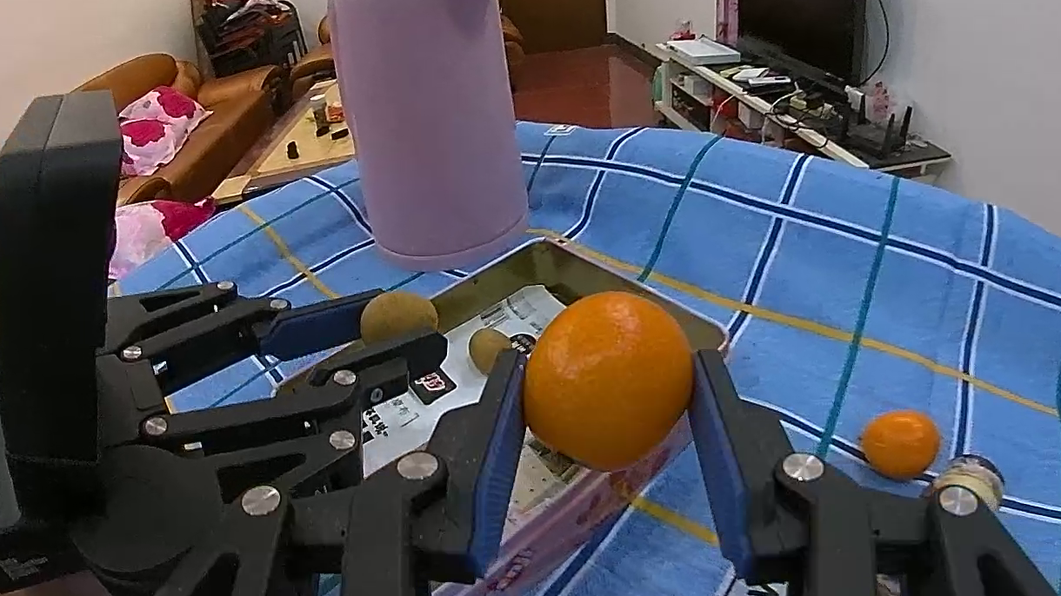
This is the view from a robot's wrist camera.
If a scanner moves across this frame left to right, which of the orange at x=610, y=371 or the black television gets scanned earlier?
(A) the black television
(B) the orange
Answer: B
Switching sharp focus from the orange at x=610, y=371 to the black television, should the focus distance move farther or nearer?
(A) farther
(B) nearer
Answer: A
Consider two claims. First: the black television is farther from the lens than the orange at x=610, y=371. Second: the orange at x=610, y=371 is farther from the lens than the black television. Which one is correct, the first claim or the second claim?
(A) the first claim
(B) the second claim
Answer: A
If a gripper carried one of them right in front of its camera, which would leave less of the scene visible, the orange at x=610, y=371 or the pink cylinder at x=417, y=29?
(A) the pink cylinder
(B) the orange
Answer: A
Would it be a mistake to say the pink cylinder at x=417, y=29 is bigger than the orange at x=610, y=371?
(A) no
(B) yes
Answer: A
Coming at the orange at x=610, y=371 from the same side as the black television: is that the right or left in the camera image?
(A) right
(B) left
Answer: A
